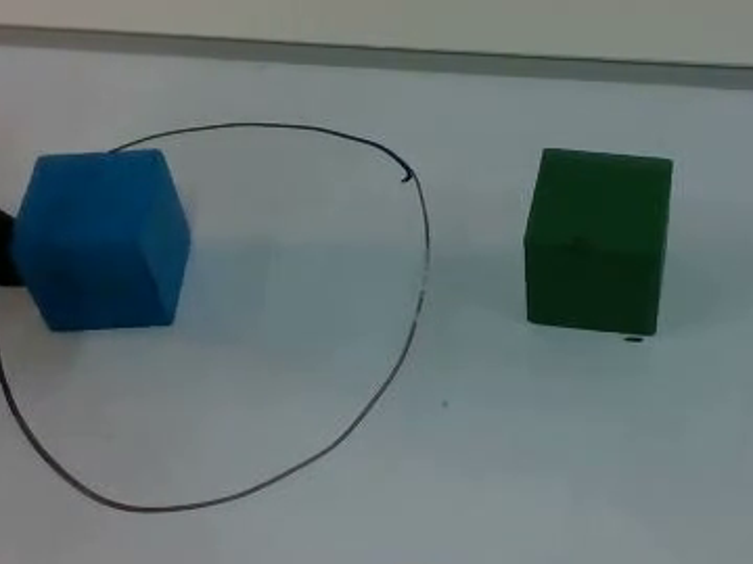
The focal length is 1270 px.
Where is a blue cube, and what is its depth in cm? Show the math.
Position in the image: (101, 243)
Edges: (9, 246), (188, 235)
Span in pixels = √((188 − 9)² + (246 − 235)²) = 179 px
Physical span ≈ 7.1 cm
Depth = focal length × physical span / span in pixels = 1270 × 7.1 / 179 = 50.4 cm
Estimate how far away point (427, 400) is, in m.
0.47
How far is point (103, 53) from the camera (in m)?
0.63
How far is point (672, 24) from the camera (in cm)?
62.0
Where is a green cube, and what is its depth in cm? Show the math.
Position in the image: (601, 243)
Edges: (587, 329), (603, 152)
Span in pixels = √((603 − 587)² + (329 − 152)²) = 178 px
Physical span ≈ 6.7 cm
Depth = focal length × physical span / span in pixels = 1270 × 6.7 / 178 = 47.8 cm
